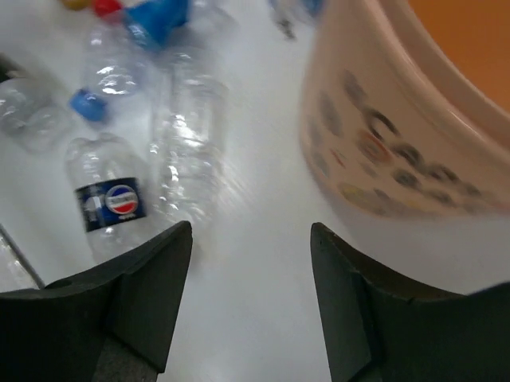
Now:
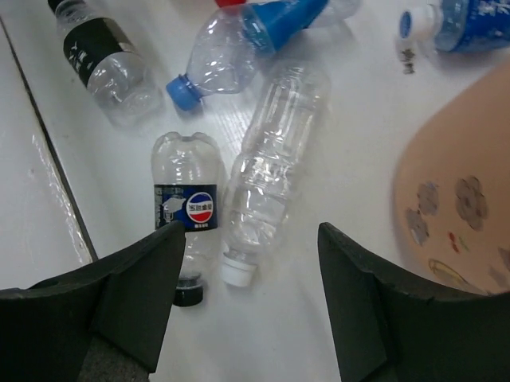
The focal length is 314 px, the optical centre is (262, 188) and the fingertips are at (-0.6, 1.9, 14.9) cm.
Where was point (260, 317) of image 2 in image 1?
[214, 291]
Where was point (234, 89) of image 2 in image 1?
[134, 90]
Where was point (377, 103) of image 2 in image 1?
[268, 70]
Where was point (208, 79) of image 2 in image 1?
[106, 86]
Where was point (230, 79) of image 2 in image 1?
[127, 81]
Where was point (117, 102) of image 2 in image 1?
[23, 127]
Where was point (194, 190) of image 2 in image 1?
[110, 185]
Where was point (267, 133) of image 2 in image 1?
[174, 119]
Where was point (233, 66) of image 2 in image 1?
[125, 69]
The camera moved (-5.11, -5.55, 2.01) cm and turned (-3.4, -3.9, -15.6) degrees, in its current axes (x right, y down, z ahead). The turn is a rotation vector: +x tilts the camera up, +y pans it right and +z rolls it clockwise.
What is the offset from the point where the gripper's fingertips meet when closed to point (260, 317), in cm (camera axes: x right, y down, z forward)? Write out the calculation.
In image 1: (214, 291)
Lens distortion: small
Corrected for the turn = (214, 291) rotated by (3.4, 3.9, 15.6) degrees = (213, 257)
Parallax in y = 257 - 317 = -60 px
Pixels from centre = 257 - 188 = 69 px
Depth = (focal length * move down - pixels from centre * move ahead) / parallax = (314 * (-5.55) - 69 * 2.01) / (-60) = (-1742.7 - 138.69) / (-60) = -1881.39 / (-60) = 31.4 cm
Right of the camera = (x - centre x) * depth / focal length = (260 - 262) * 31.4 / 314 = -0.2 cm
Down from the camera = (y - centre y) * depth / focal length = (317 - 188) * 31.4 / 314 = 12.9 cm
From the fingertips = (right, down, depth) - fingertips = (-0.2, 12.9, 31.4) - (-0.6, 1.9, 14.9) = (0.4, 11.0, 16.5) cm
Between the fingers? no
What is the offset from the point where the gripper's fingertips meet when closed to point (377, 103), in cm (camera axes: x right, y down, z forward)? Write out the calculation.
In image 1: (268, 70)
Lens distortion: small
Corrected for the turn = (268, 70) rotated by (3.4, 3.9, 15.6) degrees = (325, 57)
Parallax in x = 325 - 377 = -52 px
Pixels from centre = 325 - 262 = 63 px
Depth = (focal length * move right - pixels from centre * move ahead) / parallax = (314 * (-5.11) - 63 * 2.01) / (-52) = (-1604.54 - 126.63) / (-52) = -1731.17 / (-52) = 33.3 cm
Right of the camera = (x - centre x) * depth / focal length = (377 - 262) * 33.3 / 314 = 12.2 cm
Down from the camera = (y - centre y) * depth / focal length = (103 - 188) * 33.3 / 314 = -9.0 cm
From the fingertips = (right, down, depth) - fingertips = (12.2, -9.0, 33.3) - (-0.6, 1.9, 14.9) = (12.8, -10.9, 18.4) cm
Between the fingers? no
